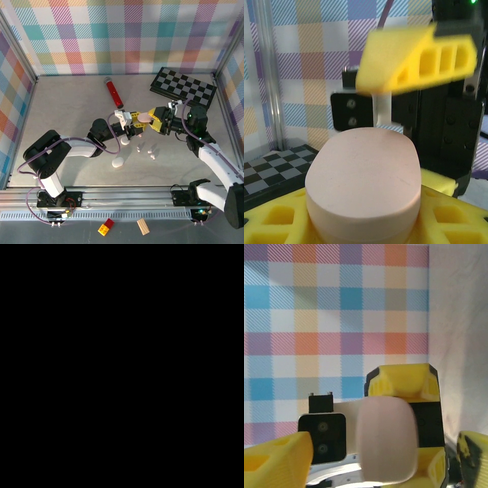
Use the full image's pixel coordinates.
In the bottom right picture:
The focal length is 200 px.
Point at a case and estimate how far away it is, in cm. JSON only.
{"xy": [385, 439], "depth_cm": 8.0}
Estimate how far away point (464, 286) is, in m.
0.497
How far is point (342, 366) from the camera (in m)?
0.792
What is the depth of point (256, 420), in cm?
77.9
